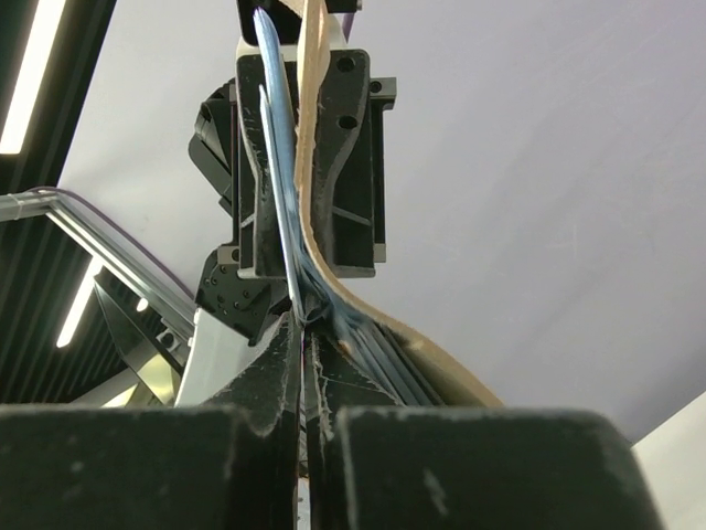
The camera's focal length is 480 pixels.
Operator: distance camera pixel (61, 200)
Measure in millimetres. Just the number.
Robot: 814
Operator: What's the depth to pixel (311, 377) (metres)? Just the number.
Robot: 0.09
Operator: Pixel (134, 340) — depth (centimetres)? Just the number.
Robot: 71
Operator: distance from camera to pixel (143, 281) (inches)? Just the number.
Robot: 31
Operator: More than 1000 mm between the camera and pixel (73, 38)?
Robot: Yes
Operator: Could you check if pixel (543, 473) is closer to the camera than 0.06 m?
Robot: Yes
